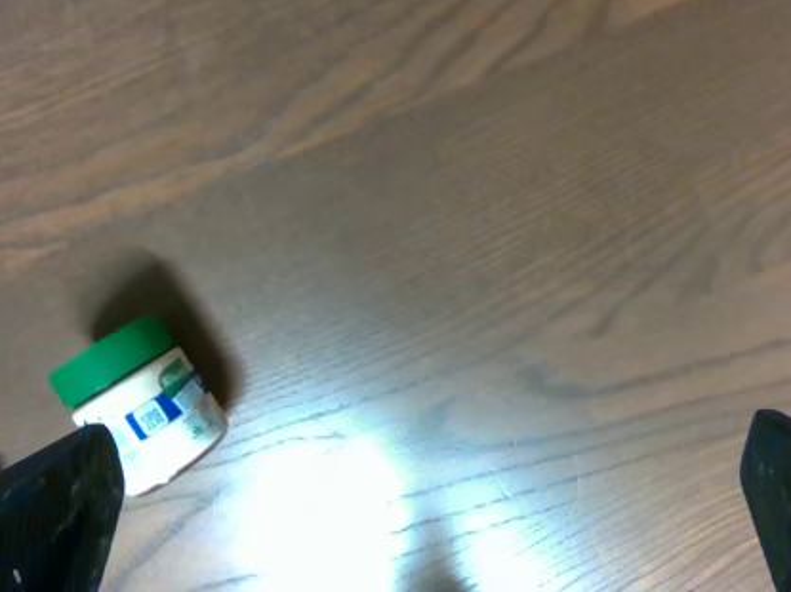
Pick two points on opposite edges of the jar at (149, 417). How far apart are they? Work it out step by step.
Physical size ≈ 8.1 cm
Edges: (98, 343), (183, 467)
Apparent size = √((183 - 98)² + (467 - 343)²) = 150 px
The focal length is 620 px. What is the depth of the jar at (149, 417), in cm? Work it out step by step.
Distance = focal length · physical size / apparent size = 620 · 8.1 / 150 = 33.5 cm
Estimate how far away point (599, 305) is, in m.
0.40
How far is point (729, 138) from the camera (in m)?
0.40
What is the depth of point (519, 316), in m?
0.40
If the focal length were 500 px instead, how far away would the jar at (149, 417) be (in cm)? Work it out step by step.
Distance = focal length · physical size / apparent size = 500 · 8.1 / 150 = 27.0 cm
